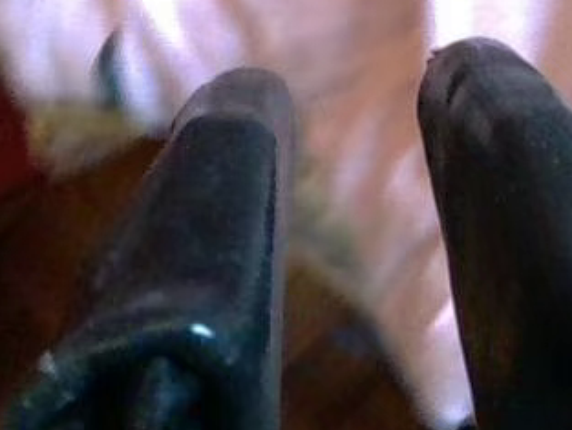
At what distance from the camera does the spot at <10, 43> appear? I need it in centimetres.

23.8 cm

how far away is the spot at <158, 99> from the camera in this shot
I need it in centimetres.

23.7 cm

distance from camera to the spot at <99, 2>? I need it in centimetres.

23.0 cm

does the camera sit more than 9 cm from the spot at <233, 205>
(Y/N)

N

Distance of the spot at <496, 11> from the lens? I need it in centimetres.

19.7 cm

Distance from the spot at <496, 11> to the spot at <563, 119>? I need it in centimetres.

13.8 cm

